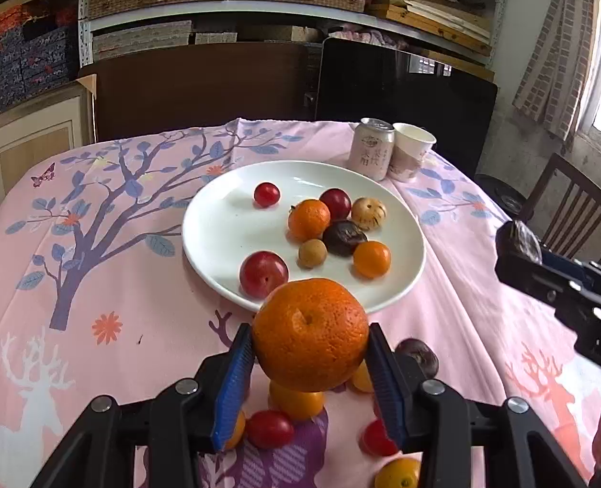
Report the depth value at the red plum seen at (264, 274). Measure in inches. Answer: roughly 9 in
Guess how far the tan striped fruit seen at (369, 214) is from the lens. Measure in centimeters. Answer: roughly 32 cm
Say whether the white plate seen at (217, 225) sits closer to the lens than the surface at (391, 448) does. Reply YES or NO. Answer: NO
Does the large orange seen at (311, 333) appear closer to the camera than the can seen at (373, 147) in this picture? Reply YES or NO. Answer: YES
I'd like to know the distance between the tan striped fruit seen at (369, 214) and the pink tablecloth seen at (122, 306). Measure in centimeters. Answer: roughly 27 cm
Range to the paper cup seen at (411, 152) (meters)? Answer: roughly 0.42 m
